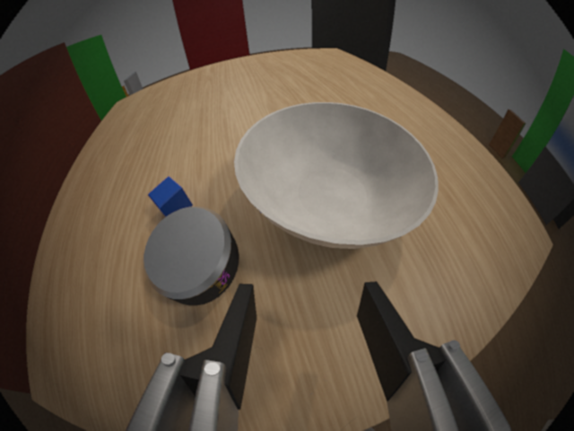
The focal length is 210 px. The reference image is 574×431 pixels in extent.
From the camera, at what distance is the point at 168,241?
0.156 meters

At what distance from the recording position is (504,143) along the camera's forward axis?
1.241 m

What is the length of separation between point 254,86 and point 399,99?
1.060 ft

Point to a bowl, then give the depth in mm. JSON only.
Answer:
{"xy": [336, 174], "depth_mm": 229}

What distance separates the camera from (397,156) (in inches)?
7.79

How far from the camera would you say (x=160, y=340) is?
0.455 ft

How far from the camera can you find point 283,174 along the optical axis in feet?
0.727

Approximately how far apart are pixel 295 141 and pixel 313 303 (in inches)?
6.77

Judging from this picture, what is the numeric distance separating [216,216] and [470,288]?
0.841 feet

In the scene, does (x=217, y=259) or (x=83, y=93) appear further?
(x=83, y=93)

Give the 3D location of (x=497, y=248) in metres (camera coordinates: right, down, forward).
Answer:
(0.261, 0.041, 0.163)

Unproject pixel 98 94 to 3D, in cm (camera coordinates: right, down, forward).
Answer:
(-131.3, -83.9, 85.2)

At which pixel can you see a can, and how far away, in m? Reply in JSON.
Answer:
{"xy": [191, 257], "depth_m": 0.147}

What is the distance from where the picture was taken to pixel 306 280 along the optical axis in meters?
0.169

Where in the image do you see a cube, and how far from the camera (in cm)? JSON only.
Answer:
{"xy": [169, 197], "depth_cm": 18.7}

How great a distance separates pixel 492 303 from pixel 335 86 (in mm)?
467

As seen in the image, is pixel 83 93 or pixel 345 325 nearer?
pixel 345 325

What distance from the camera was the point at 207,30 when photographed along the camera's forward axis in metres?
0.963

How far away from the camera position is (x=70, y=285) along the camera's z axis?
161 millimetres

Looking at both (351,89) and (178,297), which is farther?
(351,89)
